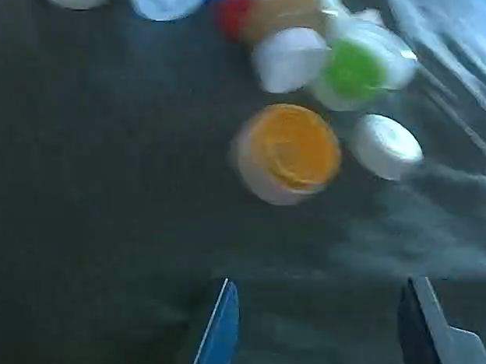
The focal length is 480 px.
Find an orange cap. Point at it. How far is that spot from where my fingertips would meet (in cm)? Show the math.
Where the fingertips would meet: at (313, 296), depth ≈ 13.1 cm
Orange cap: at (288, 152), depth ≈ 17.5 cm
Forward = object depth − fingertip depth = 17.5 − 13.1 = 4.4 cm
Right of the fingertips ≈ -0.9 cm
Down from the fingertips ≈ -4.2 cm
Total distance = √(forward² + right² + down²) = √(4.4² + (-0.9)² + (-4.2)²) = 6.1 cm
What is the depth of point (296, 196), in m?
0.173
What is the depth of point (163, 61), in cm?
17.6
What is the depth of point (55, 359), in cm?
9.8
